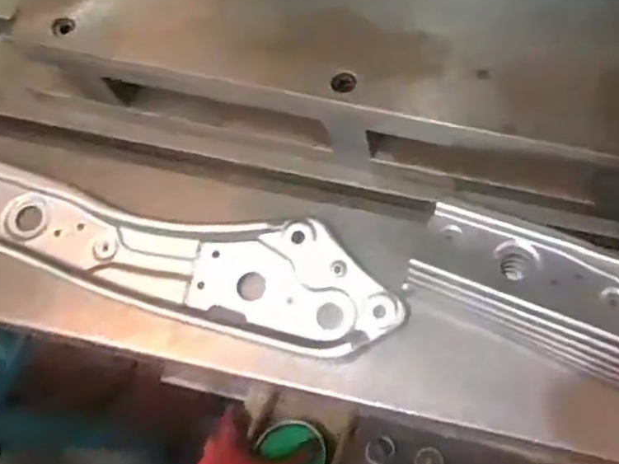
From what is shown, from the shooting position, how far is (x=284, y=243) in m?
0.611

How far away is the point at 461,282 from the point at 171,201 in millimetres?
306

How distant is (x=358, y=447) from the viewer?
0.679 m

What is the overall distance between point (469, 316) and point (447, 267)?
0.058m

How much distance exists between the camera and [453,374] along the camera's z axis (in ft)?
1.869

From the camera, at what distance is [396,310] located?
1.880 feet

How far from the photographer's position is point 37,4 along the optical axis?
2.003 feet

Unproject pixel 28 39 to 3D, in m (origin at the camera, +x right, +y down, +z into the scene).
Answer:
(-0.231, -0.166, 0.606)

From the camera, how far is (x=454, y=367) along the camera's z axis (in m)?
0.570

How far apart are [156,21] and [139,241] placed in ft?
0.645

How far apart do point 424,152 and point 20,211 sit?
15.05 inches

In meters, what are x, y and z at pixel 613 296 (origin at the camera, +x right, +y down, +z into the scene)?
(0.243, 0.053, 0.492)

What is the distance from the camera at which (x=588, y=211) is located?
58.7cm

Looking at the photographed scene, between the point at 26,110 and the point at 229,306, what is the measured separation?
0.320m

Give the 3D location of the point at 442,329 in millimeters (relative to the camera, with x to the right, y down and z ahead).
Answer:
(119, 85, 573)

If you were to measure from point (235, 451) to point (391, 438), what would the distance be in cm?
15.1

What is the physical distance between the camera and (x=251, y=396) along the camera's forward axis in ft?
2.406

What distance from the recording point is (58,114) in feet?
2.420
